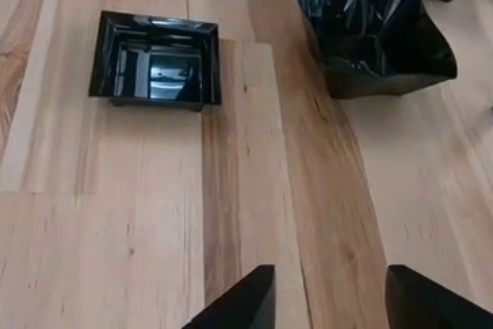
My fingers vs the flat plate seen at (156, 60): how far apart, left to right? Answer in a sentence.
The TCP must translate sideways to align with the flat plate seen at (156, 60), by 8.5 centimetres to the left.

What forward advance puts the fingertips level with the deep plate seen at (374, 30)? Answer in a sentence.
Moving straight along its axis, the tool tip reaches the level of the deep plate seen at (374, 30) after 21.8 centimetres.

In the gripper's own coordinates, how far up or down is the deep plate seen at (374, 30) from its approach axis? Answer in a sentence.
The up/down move of the end effector in its own frame that lines it up with the deep plate seen at (374, 30) is 6.2 centimetres up.

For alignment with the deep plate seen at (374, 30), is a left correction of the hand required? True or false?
False

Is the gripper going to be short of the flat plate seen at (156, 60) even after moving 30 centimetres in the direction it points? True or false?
False

